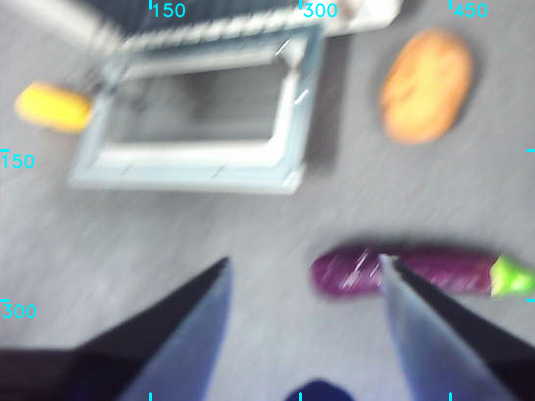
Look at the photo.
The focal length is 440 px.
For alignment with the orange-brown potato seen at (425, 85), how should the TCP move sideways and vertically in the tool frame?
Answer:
right: 8.8 centimetres; up: 1.9 centimetres
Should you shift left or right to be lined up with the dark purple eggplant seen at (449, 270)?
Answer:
right
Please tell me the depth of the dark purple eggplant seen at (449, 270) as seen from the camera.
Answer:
32.6 centimetres
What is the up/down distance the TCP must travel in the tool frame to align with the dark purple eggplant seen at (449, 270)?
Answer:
down: 10.6 centimetres
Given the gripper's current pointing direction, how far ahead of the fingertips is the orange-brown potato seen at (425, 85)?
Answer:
23.4 centimetres
